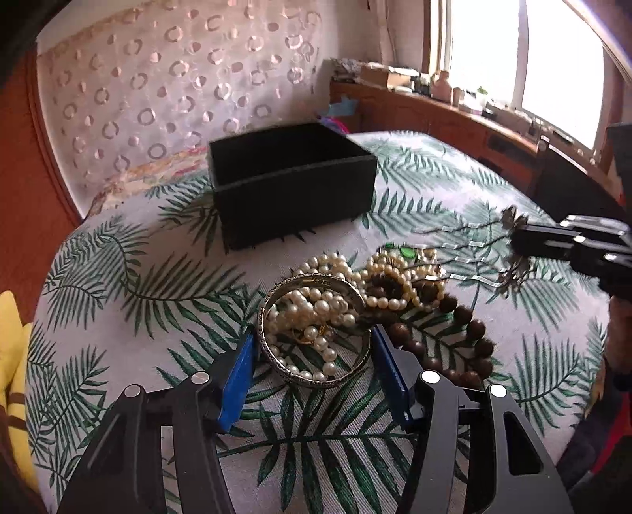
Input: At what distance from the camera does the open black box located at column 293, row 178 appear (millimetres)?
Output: 158 mm
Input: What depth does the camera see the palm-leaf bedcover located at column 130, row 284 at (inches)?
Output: 6.5 in
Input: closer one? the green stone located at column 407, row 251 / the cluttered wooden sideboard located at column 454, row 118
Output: the green stone
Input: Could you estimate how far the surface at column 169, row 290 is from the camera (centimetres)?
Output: 16.0 cm
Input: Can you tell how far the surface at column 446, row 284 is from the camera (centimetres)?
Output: 16.0 cm
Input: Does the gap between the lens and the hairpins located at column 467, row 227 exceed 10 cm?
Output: yep
